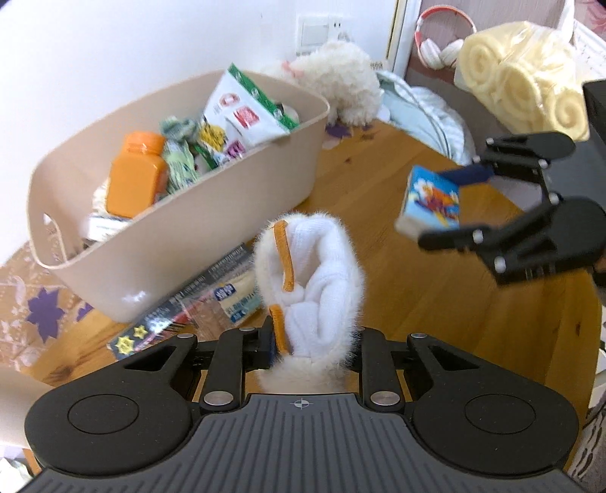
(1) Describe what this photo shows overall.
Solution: A wooden table against a white wall holds a long, light-coloured bin with packets and a bottle inside. A black gripper in the foreground holds a fluffy white item with orange trim, while another black gripper on the right holds a small, colourful box. Other household things, such as headphones and a plastic bag of pale yellow rolls, are in the background.
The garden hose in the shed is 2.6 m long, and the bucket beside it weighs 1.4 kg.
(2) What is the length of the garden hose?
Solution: 2.6 m
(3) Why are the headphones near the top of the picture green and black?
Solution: They aren't green and black; the headphones are red and white.
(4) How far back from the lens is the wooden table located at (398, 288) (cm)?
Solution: 28.8
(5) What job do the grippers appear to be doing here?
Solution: They seem to be picking up items at a table, perhaps to sort them or put them in the bin.
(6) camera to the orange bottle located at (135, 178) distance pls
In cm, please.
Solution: 22.7
